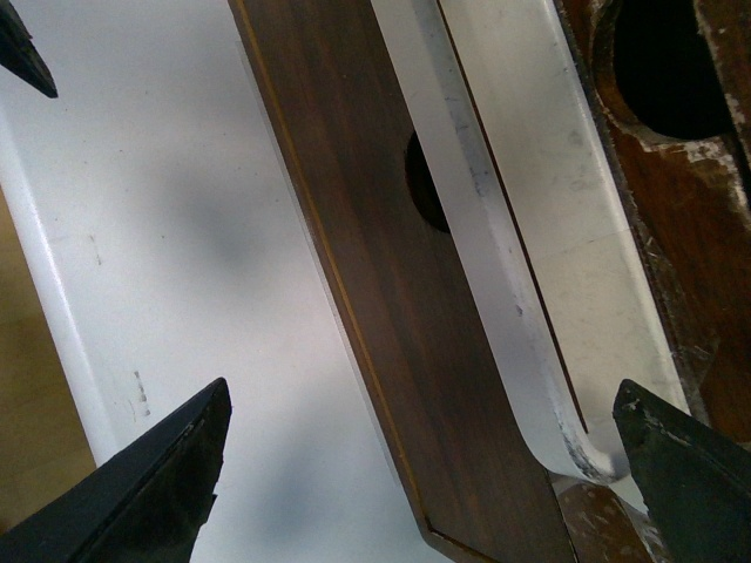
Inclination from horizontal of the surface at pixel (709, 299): 89°
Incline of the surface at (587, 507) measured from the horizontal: 89°
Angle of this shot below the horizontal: 60°
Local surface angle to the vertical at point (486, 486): 1°
